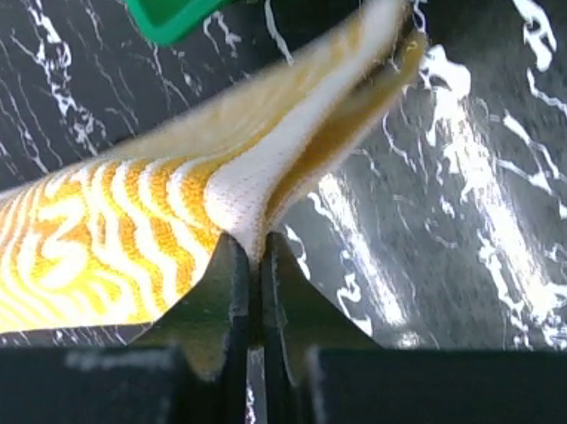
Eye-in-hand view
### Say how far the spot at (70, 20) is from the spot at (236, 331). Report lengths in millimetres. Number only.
463

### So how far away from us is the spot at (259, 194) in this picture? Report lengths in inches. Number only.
6

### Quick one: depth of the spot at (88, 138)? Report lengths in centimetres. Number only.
53

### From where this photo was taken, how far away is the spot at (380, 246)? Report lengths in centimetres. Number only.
39

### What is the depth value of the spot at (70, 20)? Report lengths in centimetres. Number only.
48

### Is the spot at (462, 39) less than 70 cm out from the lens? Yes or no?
Yes.

